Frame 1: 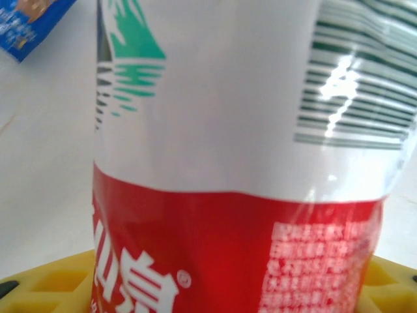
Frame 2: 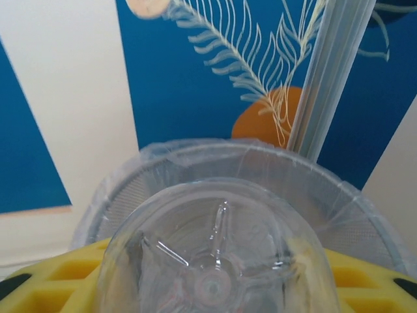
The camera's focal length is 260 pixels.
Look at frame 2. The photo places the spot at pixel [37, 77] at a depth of 29.8 centimeters.
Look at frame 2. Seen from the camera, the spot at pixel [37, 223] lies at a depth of 43.7 centimeters.
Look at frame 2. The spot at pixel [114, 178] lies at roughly 25.7 centimeters from the camera.
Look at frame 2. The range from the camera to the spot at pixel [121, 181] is 25.9 centimeters.
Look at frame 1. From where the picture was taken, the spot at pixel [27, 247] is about 18.3 centimeters away.
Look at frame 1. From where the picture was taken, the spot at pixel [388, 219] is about 22.4 centimeters away.
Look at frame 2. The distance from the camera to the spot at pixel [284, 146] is 45.2 centimeters.
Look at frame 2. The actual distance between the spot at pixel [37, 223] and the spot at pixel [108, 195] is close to 28.8 centimeters.
